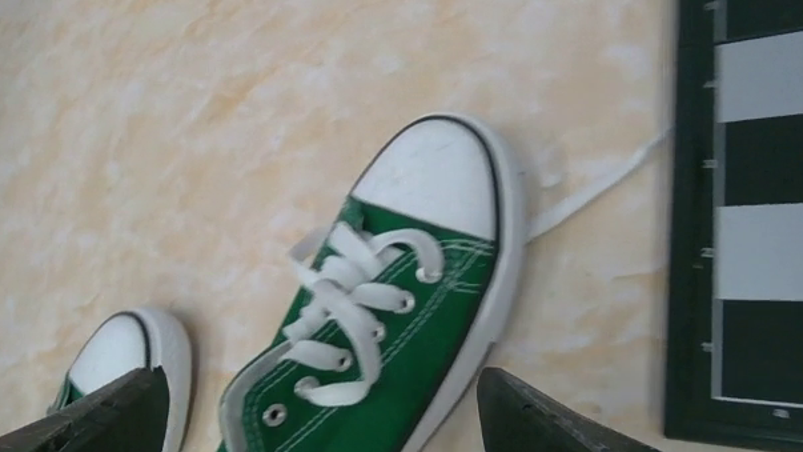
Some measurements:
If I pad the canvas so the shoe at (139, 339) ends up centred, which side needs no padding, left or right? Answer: right
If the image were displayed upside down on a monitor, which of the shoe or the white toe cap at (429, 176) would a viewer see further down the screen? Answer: the white toe cap
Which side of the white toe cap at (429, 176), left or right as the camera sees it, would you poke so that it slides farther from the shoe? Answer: left
